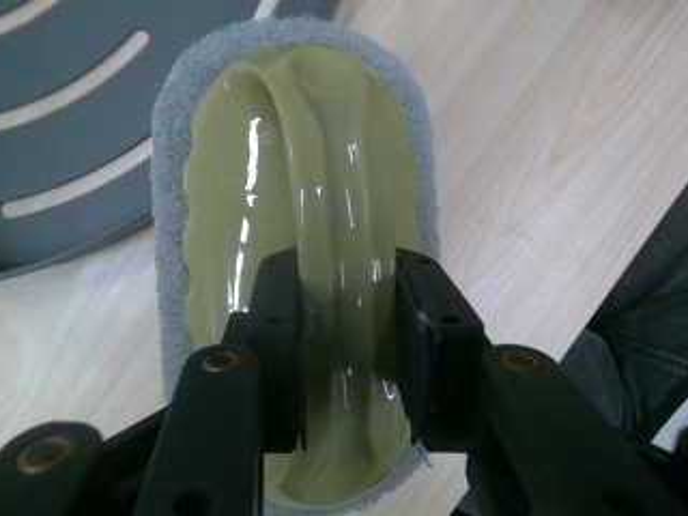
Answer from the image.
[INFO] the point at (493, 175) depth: 26 cm
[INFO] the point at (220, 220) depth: 11 cm
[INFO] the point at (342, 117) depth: 9 cm
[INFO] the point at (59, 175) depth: 21 cm
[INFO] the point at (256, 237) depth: 10 cm
